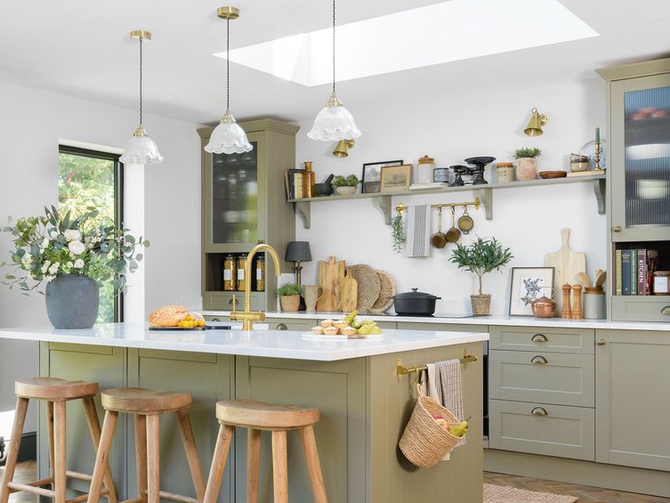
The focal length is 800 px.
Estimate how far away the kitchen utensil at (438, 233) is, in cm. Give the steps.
Opposite edges: (438, 206), (438, 249)
Physical size ≈ 31.0 cm
Apparent size = 249 - 206 = 43 px
Depth = focal length × physical size / apparent size = 800 × 31.0 / 43 = 576.7 cm
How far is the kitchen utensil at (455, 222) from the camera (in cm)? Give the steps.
Opposite edges: (455, 206), (455, 243)
Physical size ≈ 27.2 cm
Apparent size = 243 - 206 = 37 px
Depth = focal length × physical size / apparent size = 800 × 27.2 / 37 = 588.1 cm
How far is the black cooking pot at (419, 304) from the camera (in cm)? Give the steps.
Opposite edges: (393, 297), (438, 299)
Physical size ≈ 31.1 cm
Apparent size = √((438 - 393)² + (299 - 297)²) = 45 px
Depth = focal length × physical size / apparent size = 800 × 31.1 / 45 = 552.9 cm
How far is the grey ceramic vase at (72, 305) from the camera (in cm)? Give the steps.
Opposite edges: (72, 274), (72, 330)
Physical size ≈ 29.6 cm
Apparent size = 330 - 274 = 56 px
Depth = focal length × physical size / apparent size = 800 × 29.6 / 56 = 422.9 cm
